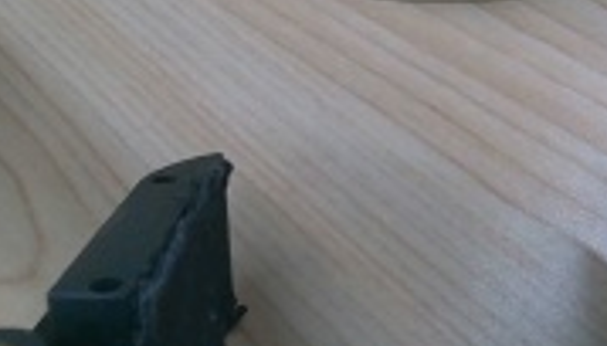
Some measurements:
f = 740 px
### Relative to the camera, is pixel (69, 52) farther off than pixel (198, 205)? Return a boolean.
true

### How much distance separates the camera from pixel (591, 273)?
Relative to the camera, pixel (591, 273) sits at a depth of 10.6 cm.

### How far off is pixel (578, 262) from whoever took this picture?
Relative to the camera, pixel (578, 262) sits at a depth of 10.7 cm.

